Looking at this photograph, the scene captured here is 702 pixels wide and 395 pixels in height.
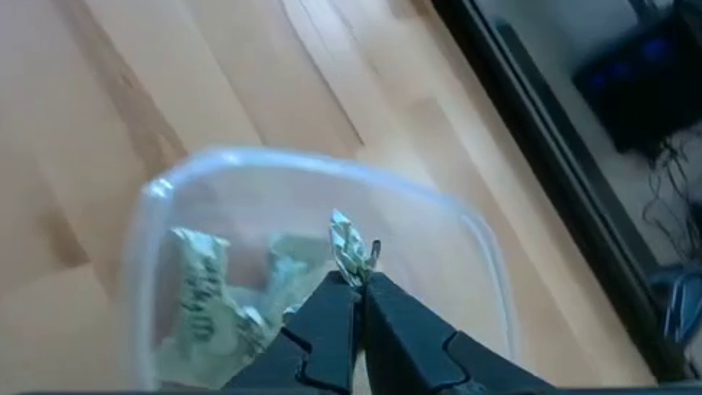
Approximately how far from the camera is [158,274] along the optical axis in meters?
0.166

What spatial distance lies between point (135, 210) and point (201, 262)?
1.29 inches

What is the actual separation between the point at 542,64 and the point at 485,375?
7.996 ft

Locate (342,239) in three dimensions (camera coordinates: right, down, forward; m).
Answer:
(-0.002, 0.010, 0.112)

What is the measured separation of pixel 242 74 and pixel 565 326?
230 mm

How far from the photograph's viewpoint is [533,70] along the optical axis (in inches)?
86.01

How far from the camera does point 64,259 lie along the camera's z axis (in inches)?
5.98

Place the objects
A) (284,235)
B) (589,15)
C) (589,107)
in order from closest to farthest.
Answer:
(284,235), (589,107), (589,15)

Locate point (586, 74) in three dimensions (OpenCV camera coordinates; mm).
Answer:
(1117, -582, 2327)

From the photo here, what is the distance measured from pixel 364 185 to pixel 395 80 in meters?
0.081

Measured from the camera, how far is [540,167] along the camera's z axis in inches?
12.76

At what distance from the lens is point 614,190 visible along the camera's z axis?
2166 millimetres

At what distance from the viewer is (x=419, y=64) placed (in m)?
0.302

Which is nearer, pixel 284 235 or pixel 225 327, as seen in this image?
pixel 225 327

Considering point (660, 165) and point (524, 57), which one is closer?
point (524, 57)

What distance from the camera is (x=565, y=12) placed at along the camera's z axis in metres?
2.618

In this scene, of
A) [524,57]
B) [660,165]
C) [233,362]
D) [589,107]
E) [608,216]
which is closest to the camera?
[233,362]

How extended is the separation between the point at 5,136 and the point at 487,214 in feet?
0.782

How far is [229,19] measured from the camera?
0.232 m

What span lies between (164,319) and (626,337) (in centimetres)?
29.0

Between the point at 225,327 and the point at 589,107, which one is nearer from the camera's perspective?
the point at 225,327

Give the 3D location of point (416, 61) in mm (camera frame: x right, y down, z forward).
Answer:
(40, -85, 301)

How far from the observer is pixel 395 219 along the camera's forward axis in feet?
0.791
